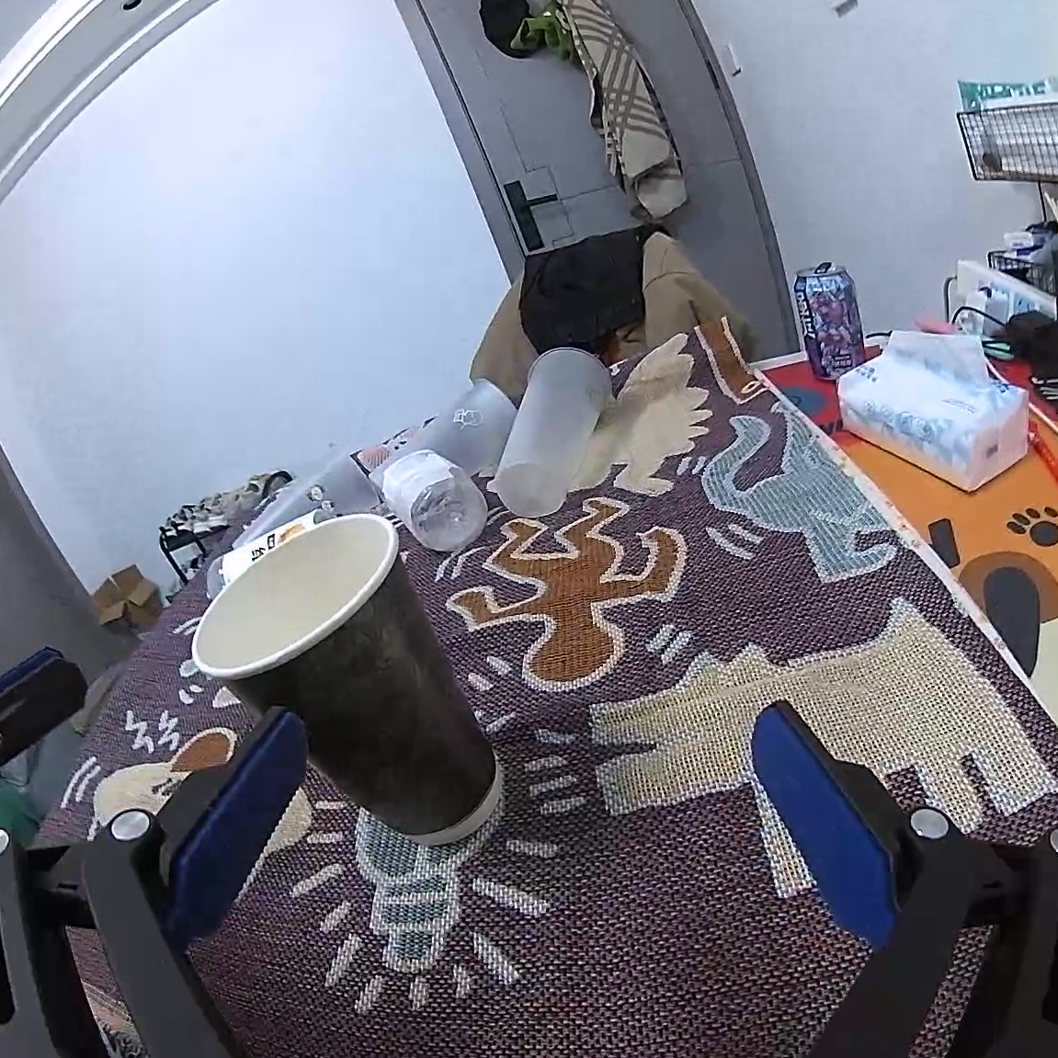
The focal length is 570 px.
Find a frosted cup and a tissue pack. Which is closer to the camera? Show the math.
Frosted cup: at (570, 386), depth ~ 52.4 cm
Tissue pack: at (927, 403), depth ~ 30.9 cm
Compare the depths: 30.9 < 52.4
Closer: tissue pack
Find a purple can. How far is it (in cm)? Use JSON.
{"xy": [825, 295], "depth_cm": 45.1}
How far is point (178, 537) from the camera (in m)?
1.973
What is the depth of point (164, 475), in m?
2.082
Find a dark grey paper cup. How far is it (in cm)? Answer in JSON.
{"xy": [324, 631], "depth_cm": 15.8}
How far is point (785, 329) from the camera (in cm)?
171.4
